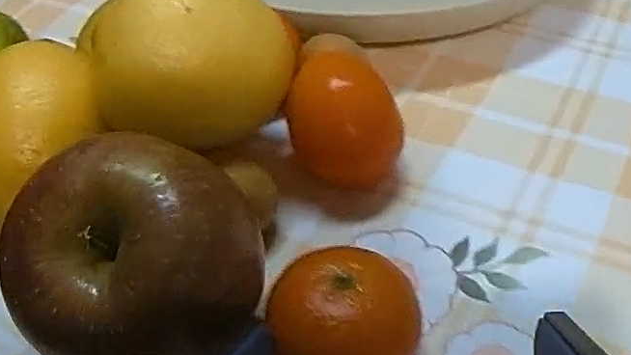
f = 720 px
Shifting my gaze from the lemon near column 26, row 122 to the oblong orange near column 344, row 118 in this shot, do my eyes move right or left? Format: JSON

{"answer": "right"}

If one arm comes in from the left edge of the photo and another from the right, which arm is farther from the big yellow citrus near column 190, row 60, left or right? Format: JSON

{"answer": "right"}

If the hand sits mid-frame, which side of it, right or left, has less room to spare because of the red-brown apple near column 132, row 258? Format: JSON

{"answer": "left"}

Would choosing the tangerine near column 344, row 320 be an error if the request was for whichever of the tangerine near column 344, row 320 and the red-brown apple near column 132, row 258 is further left in the image? Format: JSON

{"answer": "yes"}

If the hand sits mid-frame, which side of it, left or right, has more room to spare because of the big yellow citrus near column 190, row 60? Format: JSON

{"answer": "right"}

